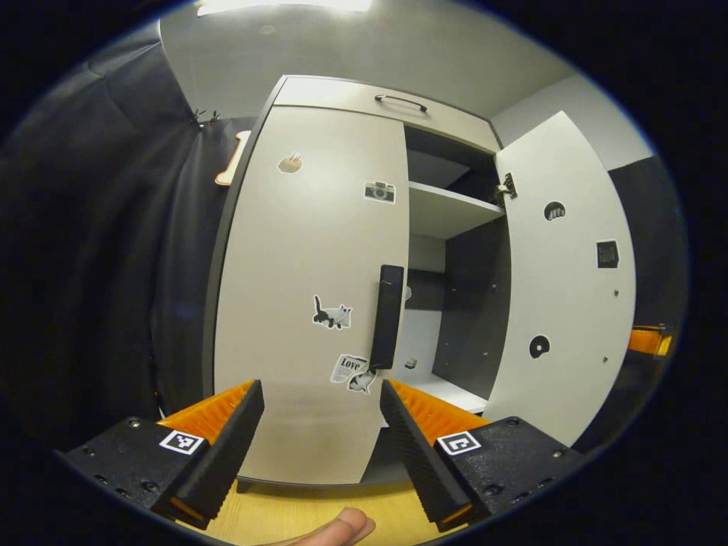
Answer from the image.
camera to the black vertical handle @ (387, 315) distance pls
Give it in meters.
about 0.282 m

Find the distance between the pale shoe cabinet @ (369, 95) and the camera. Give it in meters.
about 0.375 m

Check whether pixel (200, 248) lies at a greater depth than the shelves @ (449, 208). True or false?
true

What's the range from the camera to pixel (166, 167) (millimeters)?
about 521 mm

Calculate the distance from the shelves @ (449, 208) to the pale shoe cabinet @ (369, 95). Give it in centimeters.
about 32.1 cm

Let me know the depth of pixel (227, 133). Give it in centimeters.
about 67.1 cm

